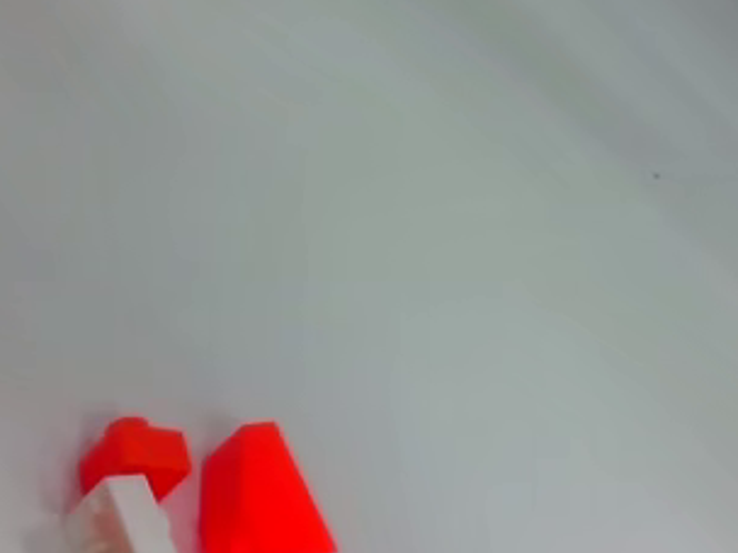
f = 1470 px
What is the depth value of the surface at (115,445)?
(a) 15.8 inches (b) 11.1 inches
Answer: b
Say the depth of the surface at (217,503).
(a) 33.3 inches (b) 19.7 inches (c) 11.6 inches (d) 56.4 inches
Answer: c
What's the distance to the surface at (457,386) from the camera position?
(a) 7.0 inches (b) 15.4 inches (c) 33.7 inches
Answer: b
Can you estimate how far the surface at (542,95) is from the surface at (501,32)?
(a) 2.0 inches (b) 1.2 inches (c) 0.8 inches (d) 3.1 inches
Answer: b
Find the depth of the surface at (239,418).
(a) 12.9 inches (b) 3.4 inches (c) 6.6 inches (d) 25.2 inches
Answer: a
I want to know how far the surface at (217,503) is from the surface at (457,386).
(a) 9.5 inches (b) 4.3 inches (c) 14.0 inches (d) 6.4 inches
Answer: b
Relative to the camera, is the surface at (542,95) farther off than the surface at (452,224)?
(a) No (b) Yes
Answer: b
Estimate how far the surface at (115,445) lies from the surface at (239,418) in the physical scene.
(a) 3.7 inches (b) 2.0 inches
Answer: b
